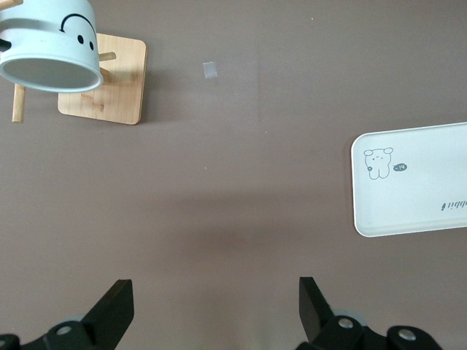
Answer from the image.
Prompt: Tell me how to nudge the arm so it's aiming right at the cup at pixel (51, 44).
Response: The planar move that aligns the end effector with the cup at pixel (51, 44) is 6.5 inches left and 7.1 inches up.

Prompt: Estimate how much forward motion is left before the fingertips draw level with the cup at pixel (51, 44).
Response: The fingertips would draw level with the cup at pixel (51, 44) after a forward move of 4.7 inches.

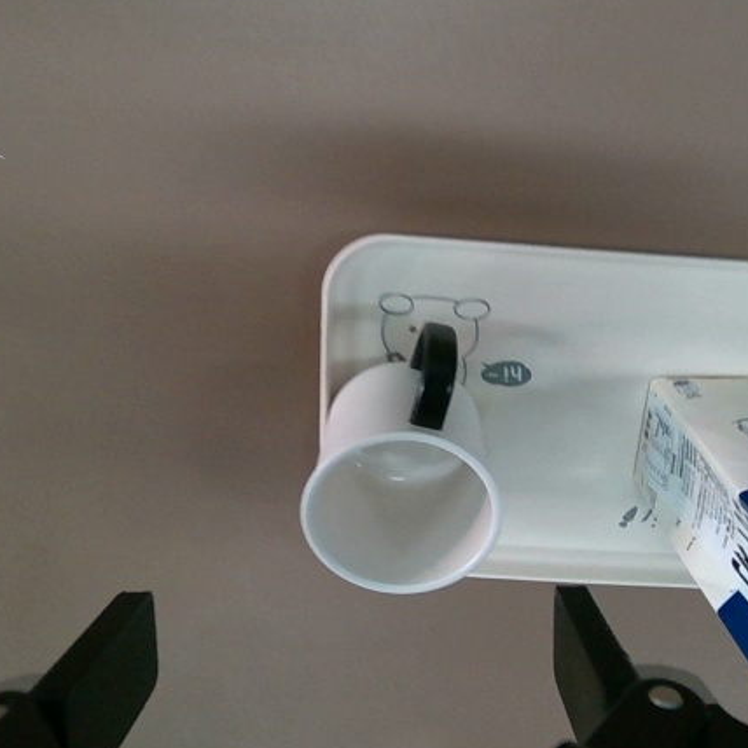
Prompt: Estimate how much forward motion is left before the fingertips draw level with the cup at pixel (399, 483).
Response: The fingertips would draw level with the cup at pixel (399, 483) after a forward move of 9.6 inches.

